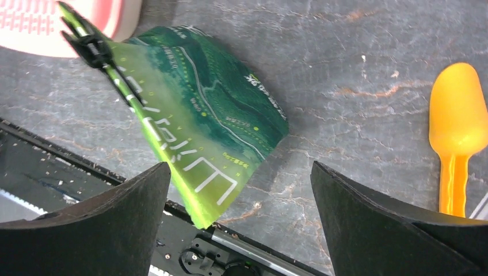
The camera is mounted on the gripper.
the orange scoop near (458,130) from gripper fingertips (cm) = 31.5
